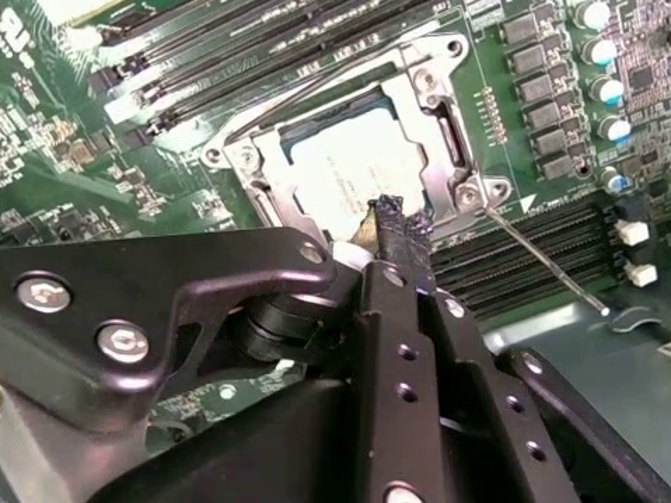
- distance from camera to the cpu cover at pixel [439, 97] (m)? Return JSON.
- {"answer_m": 0.196}
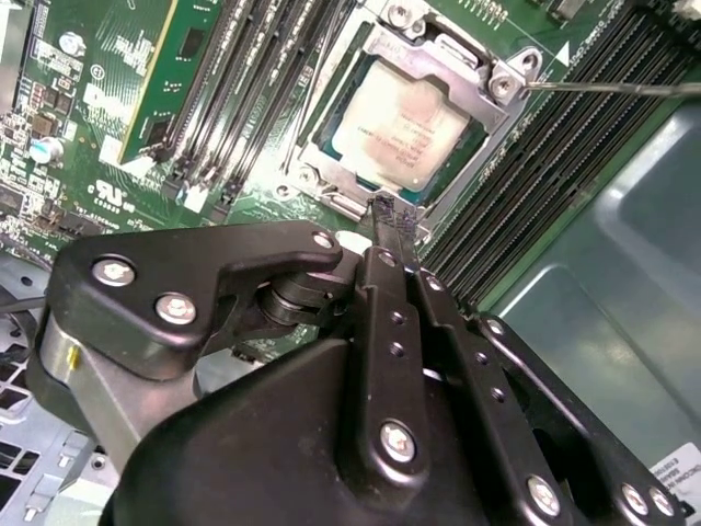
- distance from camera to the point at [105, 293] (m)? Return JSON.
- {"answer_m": 0.066}
